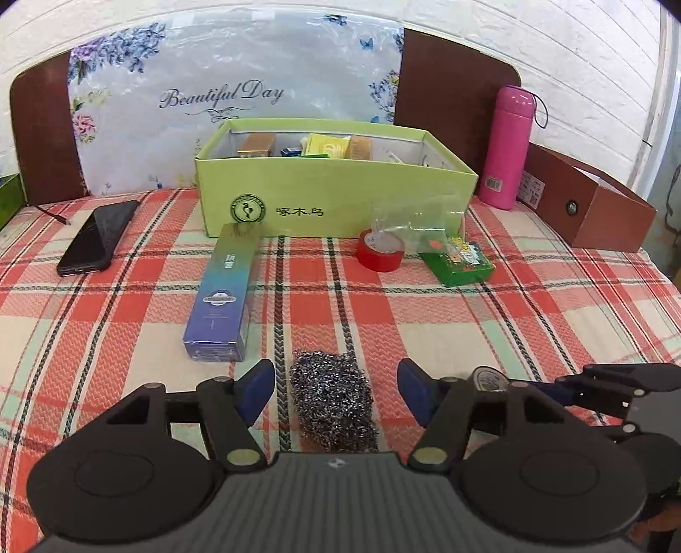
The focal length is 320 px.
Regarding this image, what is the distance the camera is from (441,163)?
1.174ft

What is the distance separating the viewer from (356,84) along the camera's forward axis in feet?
1.174

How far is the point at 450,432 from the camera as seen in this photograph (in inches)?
2.70

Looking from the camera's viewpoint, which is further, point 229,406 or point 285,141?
point 285,141

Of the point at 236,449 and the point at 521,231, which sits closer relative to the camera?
the point at 236,449

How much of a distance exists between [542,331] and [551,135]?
1.433ft

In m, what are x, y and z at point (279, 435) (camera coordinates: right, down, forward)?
(-0.033, 0.085, 0.167)

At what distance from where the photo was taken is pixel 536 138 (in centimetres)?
45.2

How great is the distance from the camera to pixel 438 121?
404 mm

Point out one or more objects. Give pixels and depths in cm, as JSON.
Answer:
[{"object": "green box", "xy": [332, 204], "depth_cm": 29.7}, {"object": "brown box", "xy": [596, 204], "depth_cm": 33.0}, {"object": "black phone", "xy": [98, 236], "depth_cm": 28.1}, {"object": "red tape roll", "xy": [380, 255], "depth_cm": 28.7}, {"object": "purple-blue carton", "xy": [224, 297], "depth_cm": 21.8}, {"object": "pink flask", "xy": [508, 146], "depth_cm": 38.4}]

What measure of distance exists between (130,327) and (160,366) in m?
0.052

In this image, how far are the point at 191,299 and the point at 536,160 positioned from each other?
0.543 m

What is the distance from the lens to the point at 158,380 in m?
0.183

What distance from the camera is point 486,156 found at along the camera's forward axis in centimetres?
42.4

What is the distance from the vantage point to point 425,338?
239mm

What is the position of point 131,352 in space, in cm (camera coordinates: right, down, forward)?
(-15.1, 4.8, 19.5)

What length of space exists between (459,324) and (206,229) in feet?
0.846
